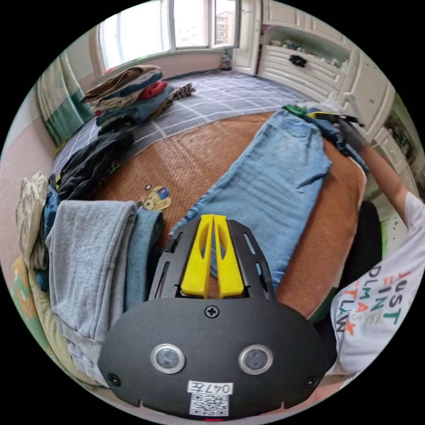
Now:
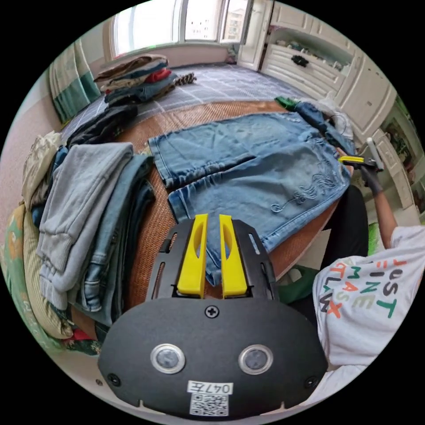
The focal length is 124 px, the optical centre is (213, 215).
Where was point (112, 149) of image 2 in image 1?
[108, 213]
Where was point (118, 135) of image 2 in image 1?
[114, 172]
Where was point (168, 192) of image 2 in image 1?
hidden
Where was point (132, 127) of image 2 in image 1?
[129, 161]
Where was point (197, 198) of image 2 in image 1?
hidden
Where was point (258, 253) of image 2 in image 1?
on the gripper
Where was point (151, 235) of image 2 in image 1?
hidden
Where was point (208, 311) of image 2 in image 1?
on the gripper
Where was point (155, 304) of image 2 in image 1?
on the gripper
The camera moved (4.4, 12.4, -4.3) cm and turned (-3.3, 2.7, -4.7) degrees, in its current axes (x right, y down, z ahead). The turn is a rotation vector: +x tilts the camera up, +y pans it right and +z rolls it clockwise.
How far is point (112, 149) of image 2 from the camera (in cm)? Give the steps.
Match in image 1: (108, 213)
Lens distortion: too large to triangulate
Depth by eye ≈ 20.3 cm
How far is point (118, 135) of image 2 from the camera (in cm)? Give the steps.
Match in image 1: (114, 172)
Lens distortion: too large to triangulate
Depth by eye ≈ 33.9 cm
